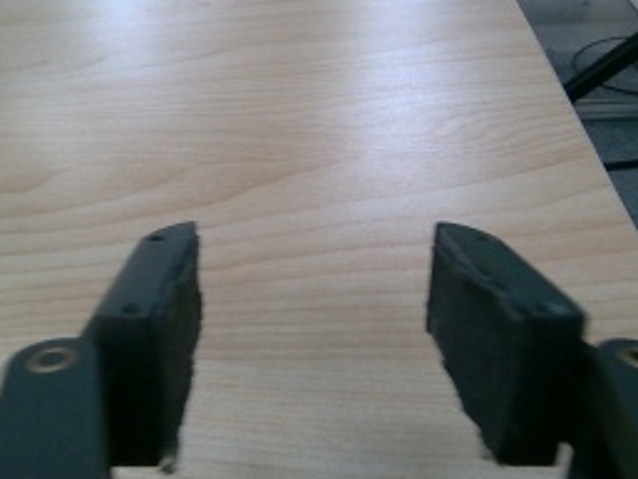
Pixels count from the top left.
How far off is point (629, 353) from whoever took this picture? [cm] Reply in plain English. Along the camera's viewing axis, point (629, 353) is 7.0 cm out.
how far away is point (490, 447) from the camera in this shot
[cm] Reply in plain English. The estimated depth of point (490, 447) from the camera is 8.0 cm.
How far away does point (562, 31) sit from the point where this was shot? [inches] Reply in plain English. The camera sees point (562, 31) at a depth of 59.6 in.
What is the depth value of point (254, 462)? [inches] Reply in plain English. The distance from the camera to point (254, 462) is 5.0 in.
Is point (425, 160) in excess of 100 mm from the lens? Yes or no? Yes.
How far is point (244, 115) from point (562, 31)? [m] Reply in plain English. Going straight from point (244, 115) to point (562, 31) covers 1.540 m.
